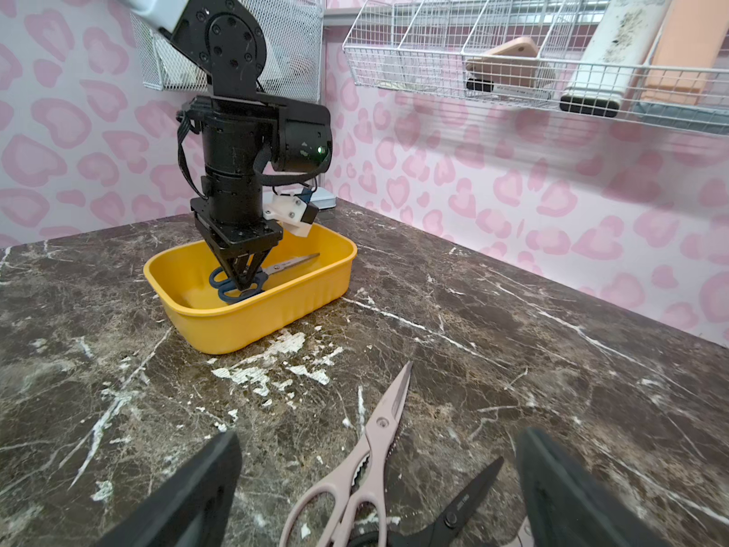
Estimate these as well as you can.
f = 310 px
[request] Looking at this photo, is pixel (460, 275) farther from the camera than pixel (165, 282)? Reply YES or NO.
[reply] YES
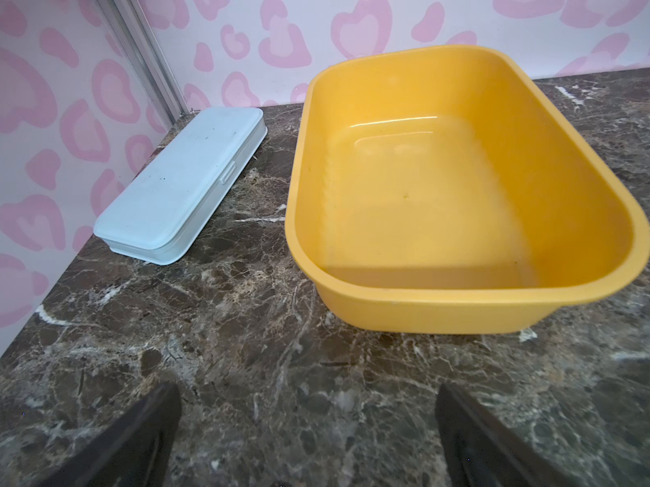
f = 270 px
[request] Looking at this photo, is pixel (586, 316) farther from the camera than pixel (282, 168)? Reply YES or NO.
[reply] NO
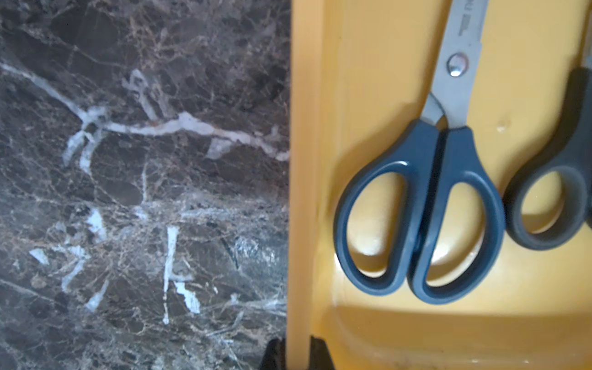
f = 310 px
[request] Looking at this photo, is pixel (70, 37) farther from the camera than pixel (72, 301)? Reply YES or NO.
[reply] NO
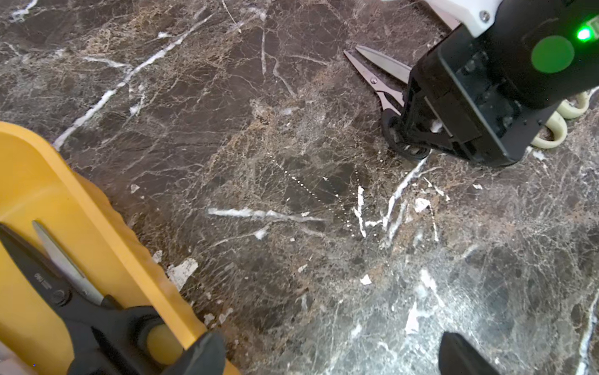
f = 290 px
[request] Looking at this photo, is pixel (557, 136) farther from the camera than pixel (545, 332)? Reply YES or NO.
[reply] YES
